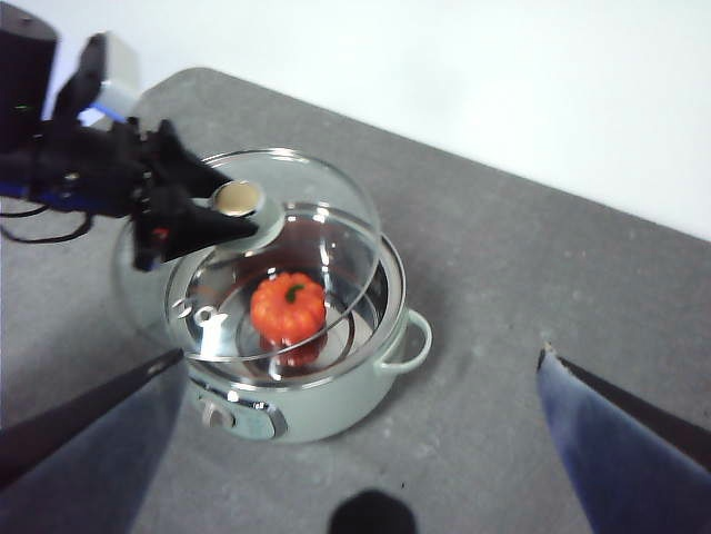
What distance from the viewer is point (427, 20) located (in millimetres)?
723

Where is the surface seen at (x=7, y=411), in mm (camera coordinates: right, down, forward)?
(-391, 160, 548)

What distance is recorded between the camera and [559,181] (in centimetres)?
79.7

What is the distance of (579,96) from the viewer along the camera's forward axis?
690mm

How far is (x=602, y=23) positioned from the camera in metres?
0.610

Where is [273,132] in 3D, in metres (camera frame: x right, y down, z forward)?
(-0.160, -0.234, 0.886)

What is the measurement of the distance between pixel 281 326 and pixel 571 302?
0.382m

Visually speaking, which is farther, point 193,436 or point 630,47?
point 630,47

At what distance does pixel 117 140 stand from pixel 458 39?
53.0cm

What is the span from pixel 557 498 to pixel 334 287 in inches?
12.69

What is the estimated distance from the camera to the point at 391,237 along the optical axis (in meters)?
0.726

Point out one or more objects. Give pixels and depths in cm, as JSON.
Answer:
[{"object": "pumpkin", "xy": [287, 308], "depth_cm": 51.7}]

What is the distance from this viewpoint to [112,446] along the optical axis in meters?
0.095

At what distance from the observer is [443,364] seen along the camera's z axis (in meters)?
0.595

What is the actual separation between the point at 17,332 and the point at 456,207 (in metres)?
0.609

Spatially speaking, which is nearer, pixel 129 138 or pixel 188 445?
pixel 129 138

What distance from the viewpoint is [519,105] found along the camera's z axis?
74.3cm

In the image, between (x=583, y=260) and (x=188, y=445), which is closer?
(x=188, y=445)
